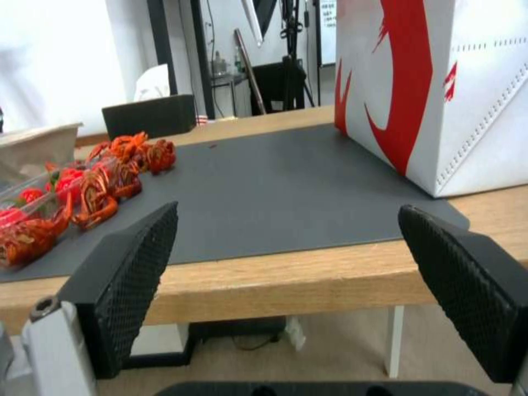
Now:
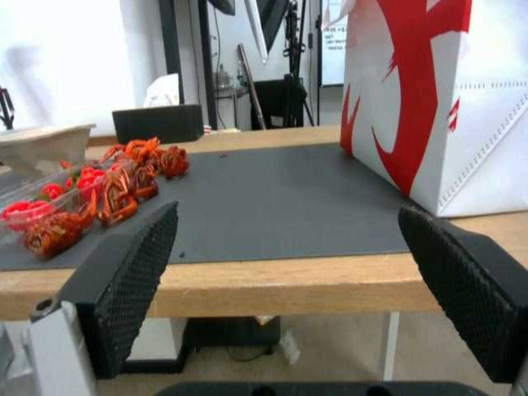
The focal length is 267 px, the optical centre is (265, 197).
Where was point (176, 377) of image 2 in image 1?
[184, 369]
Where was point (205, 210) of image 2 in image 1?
[187, 205]
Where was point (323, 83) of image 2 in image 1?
[323, 63]
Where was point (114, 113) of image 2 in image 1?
[103, 110]
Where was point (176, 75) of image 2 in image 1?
[165, 66]
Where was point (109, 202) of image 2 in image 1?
[87, 204]
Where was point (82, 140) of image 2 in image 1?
[69, 140]
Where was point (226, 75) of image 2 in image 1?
[222, 62]
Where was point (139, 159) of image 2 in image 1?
[125, 156]
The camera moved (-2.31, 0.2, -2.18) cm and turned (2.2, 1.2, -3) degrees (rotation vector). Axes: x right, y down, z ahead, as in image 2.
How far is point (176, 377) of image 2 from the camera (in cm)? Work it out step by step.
Match in image 1: (184, 369)
Lens distortion: small, but non-square pixels can throw off triangulation
Estimated depth ≈ 110.1 cm
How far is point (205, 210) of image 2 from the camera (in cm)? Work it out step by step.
Match in image 1: (187, 205)
Lens distortion: small
With the camera's turn undone = (187, 205) rotated by (-2.2, -1.2, 3) degrees = (180, 211)
Disparity in x = 180 - 205 = -25 px
Pixels from centre = 180 - 265 = -85 px
Depth = (focal length × move right - pixels from centre × move ahead) / disparity = (267 × (-2.31) - (-85) × (-2.18)) / (-25) = (-616.77 - 185.3) / (-25) = -802.07 / (-25) = 32.1 cm
